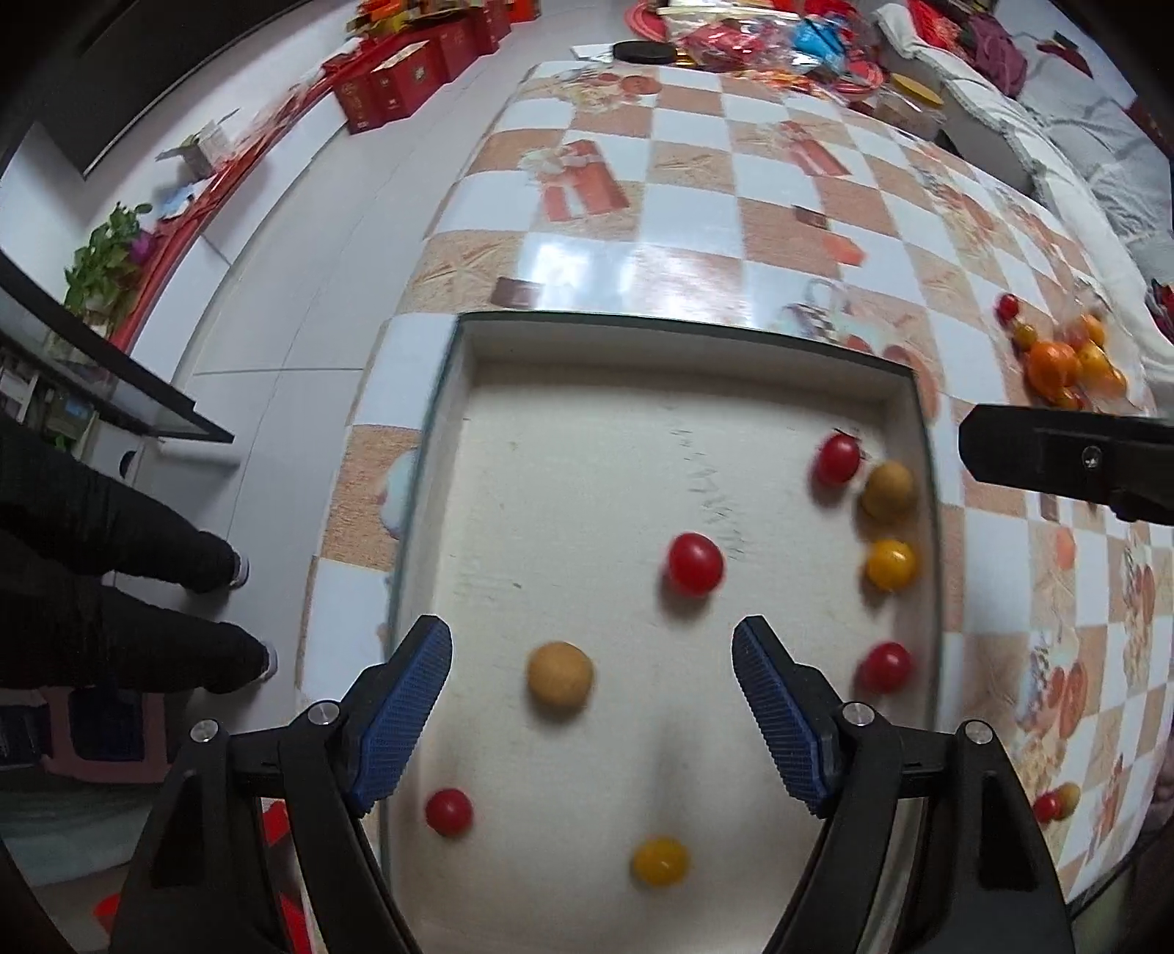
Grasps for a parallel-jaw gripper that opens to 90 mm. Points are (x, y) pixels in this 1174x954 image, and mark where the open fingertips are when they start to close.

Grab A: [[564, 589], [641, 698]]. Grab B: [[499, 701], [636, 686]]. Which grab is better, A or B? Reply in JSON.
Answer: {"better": "B", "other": "slips"}

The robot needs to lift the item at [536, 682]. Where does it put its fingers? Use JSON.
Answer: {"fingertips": [[515, 630], [611, 708]]}

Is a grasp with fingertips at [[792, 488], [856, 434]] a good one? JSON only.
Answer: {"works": true}

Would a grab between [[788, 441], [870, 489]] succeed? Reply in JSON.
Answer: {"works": false, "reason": "blocked"}

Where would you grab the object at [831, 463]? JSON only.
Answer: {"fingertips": [[801, 497], [857, 437]]}

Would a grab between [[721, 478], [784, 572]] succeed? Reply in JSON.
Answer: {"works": false, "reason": "misses"}

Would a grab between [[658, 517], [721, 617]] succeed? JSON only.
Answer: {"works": true}

